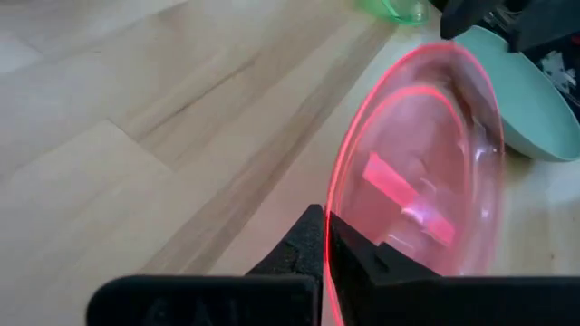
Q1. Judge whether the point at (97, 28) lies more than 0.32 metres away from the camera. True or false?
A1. False.

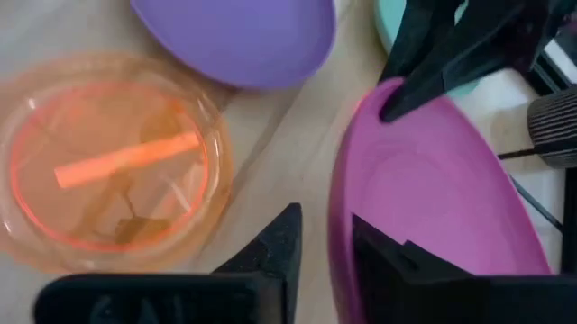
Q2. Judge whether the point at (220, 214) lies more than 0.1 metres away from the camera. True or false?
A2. True.

